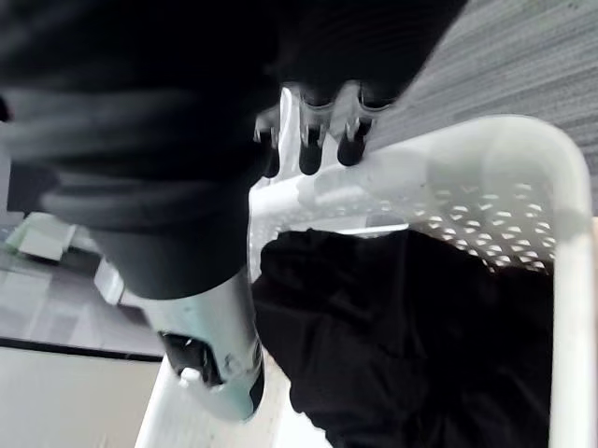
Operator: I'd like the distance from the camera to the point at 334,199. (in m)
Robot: 0.186 meters
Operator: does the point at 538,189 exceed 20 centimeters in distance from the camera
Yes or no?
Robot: no
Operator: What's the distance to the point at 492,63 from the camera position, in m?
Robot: 0.655 meters
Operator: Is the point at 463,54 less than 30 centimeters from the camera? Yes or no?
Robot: no
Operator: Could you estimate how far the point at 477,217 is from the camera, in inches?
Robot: 7.0 inches
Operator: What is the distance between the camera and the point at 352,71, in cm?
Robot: 5.6 centimeters
